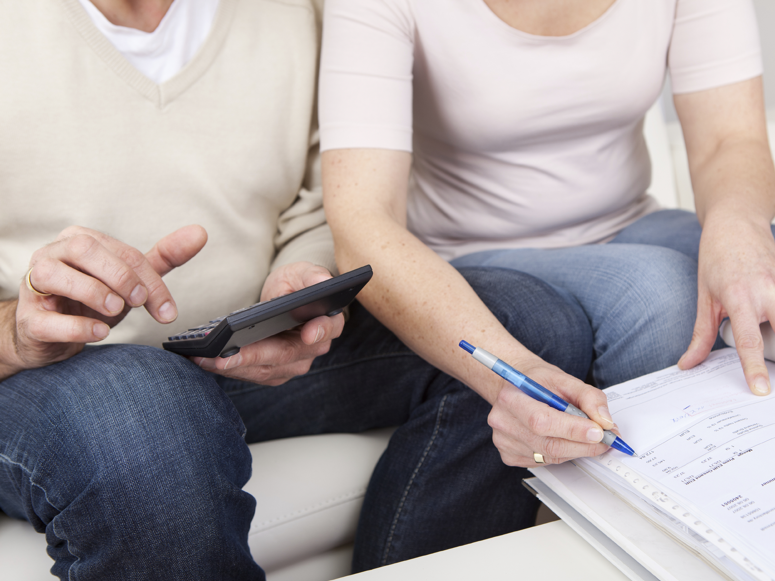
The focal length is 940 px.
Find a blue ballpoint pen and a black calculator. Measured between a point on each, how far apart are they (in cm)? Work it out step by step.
Blue ballpoint pen: at (539, 392), depth ≈ 59.6 cm
Black calculator: at (269, 316), depth ≈ 62.8 cm
Difference in the image plane ≈ 18.3 cm
Depth difference = 62.8 - 59.6 = 3.2 cm
Distance = √(difference in the image plane² + depth difference²) = √(18.3² + 3.2²) = 18.6 cm
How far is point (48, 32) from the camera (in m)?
0.776
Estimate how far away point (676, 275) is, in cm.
79.5
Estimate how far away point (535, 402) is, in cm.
60.1
